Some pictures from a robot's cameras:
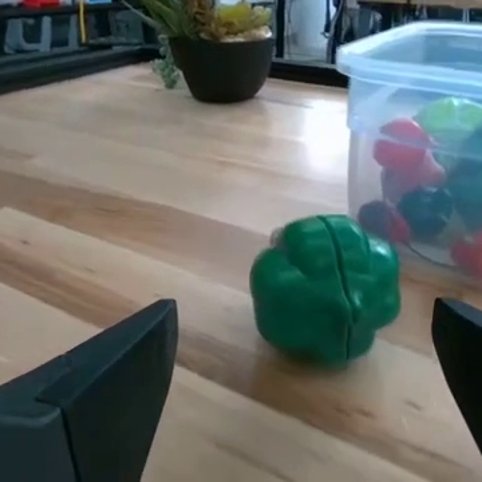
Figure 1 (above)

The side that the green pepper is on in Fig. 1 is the right.
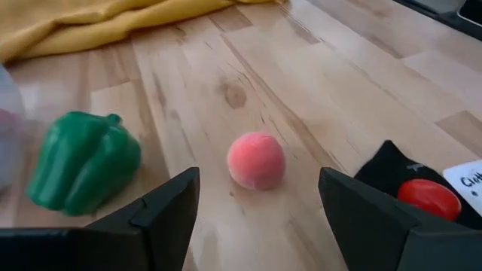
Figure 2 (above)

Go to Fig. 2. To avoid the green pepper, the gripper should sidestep right.
